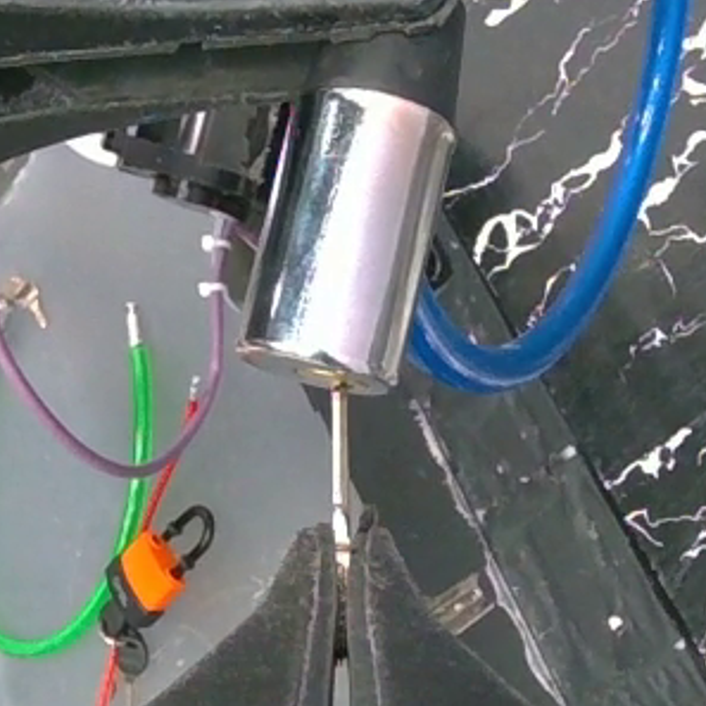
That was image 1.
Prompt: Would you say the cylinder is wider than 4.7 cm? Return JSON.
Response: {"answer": false}

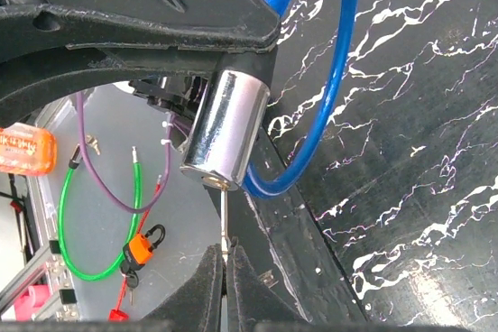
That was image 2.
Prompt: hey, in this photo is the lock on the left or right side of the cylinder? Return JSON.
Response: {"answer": "left"}

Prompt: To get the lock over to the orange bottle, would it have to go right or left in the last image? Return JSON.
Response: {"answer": "left"}

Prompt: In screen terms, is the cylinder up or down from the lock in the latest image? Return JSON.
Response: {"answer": "up"}

